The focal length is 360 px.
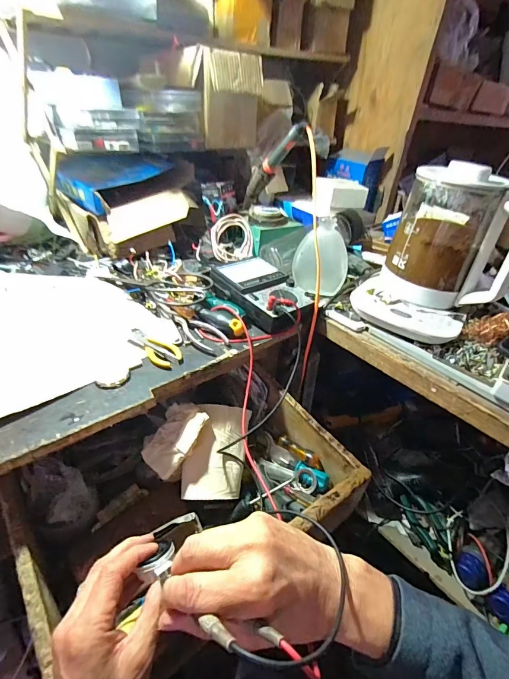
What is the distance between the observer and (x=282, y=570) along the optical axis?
9.61 inches

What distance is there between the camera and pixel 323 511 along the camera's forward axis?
17.05 inches

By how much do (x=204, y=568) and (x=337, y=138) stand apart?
1.161 metres

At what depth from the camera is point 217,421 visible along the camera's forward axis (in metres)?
0.520

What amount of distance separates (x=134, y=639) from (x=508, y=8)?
205.4 centimetres

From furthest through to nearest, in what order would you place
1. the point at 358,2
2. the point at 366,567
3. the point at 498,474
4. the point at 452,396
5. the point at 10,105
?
1. the point at 358,2
2. the point at 10,105
3. the point at 498,474
4. the point at 452,396
5. the point at 366,567

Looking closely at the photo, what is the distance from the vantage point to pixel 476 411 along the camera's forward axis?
17.76 inches

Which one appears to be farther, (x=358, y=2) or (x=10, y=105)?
(x=358, y=2)

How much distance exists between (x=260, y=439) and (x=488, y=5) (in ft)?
6.069

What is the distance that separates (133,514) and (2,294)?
0.407m

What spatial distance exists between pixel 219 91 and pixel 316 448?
64.9cm

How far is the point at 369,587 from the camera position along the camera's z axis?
0.277 meters

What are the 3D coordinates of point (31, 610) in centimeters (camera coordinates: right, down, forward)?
(-21.2, 25.8, 34.0)

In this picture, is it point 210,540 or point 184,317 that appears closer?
point 210,540

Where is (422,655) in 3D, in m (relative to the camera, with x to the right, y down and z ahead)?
(0.119, 0.225, 0.255)

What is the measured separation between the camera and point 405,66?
0.883 meters

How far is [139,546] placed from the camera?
32.8 centimetres

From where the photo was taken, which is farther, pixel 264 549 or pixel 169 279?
pixel 169 279

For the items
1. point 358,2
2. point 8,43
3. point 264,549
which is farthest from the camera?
point 358,2

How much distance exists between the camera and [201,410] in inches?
20.15

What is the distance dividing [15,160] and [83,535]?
29.21 inches

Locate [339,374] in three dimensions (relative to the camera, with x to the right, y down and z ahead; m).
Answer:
(0.209, 0.086, 0.885)

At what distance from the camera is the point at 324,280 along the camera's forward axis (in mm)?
634
